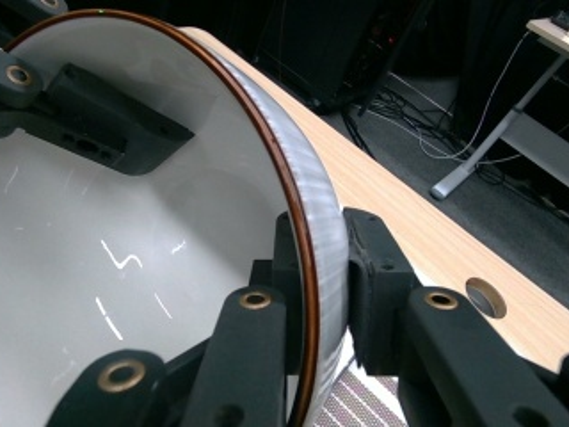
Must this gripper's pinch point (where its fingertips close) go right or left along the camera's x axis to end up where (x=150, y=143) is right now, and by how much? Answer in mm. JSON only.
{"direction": "left", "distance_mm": 49}

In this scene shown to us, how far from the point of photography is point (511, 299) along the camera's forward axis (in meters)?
0.419

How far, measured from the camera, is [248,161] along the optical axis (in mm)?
120

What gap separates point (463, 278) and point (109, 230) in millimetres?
374

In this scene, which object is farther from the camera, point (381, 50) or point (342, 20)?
point (381, 50)

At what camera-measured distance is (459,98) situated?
6.501 ft

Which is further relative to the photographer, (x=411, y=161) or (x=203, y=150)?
(x=411, y=161)

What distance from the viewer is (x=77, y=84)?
89 mm

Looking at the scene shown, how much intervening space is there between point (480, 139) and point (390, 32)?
0.703 metres

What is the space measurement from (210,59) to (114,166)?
59 millimetres

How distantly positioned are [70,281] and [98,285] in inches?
0.40

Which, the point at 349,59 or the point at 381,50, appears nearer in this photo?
the point at 349,59

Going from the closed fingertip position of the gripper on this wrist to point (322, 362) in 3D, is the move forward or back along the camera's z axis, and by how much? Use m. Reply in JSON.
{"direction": "back", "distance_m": 0.042}

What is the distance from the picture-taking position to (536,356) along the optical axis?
37.2 cm

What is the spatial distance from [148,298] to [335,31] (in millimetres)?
1659

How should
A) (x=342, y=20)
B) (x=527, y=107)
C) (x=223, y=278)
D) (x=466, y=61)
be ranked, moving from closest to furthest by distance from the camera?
(x=223, y=278)
(x=342, y=20)
(x=527, y=107)
(x=466, y=61)

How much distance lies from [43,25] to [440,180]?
1877mm

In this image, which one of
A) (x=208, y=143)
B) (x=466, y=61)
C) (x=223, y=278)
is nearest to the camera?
(x=208, y=143)

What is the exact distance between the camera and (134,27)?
0.279ft

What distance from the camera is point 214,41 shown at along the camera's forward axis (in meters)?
0.580

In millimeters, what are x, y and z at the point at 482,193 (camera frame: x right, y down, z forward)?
(990, -102, 1901)

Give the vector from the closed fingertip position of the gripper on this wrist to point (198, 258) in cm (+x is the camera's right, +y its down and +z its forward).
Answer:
(-4.4, 1.1, 3.7)

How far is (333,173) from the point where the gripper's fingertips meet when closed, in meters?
0.356

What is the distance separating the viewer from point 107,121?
0.321 feet

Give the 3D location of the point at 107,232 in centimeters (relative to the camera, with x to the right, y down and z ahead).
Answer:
(-7.1, 0.8, 15.8)

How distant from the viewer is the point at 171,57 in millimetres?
91

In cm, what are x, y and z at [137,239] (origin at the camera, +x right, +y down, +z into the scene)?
(-5.9, 1.0, 15.7)
